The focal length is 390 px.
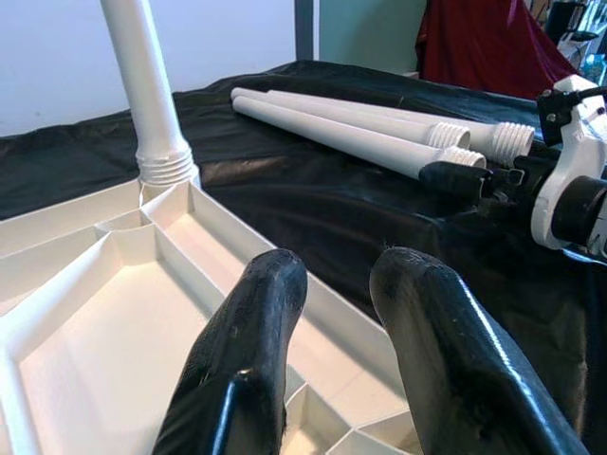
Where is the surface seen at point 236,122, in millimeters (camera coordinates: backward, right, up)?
(-535, -99, 148)

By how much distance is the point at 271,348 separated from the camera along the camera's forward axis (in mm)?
64

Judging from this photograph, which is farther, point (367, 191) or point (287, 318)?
point (367, 191)

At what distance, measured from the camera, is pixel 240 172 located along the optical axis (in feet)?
1.311

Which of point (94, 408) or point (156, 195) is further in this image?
point (156, 195)

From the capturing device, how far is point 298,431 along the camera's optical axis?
18.1 centimetres

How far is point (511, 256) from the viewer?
0.279m

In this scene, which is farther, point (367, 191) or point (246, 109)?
point (246, 109)

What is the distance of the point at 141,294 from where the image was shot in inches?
9.72

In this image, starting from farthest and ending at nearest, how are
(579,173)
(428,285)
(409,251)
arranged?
(579,173) > (409,251) > (428,285)

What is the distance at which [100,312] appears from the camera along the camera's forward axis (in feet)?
0.767

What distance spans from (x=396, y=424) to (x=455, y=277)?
0.398 feet

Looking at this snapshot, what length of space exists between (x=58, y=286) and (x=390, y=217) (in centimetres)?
24.2

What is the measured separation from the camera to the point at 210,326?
0.224ft

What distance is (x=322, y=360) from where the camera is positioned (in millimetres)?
211

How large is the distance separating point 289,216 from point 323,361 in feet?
0.488

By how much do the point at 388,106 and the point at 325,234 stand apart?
319mm

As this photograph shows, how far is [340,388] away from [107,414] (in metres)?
0.114

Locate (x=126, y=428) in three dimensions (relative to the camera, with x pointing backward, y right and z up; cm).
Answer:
(-17.4, -8.3, -9.2)

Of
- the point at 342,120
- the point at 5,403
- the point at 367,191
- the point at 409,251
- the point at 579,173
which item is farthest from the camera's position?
the point at 342,120

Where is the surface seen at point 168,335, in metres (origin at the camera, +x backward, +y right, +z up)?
(-0.220, -0.080, -0.062)

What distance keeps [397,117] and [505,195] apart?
0.199 m

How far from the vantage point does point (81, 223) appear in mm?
288
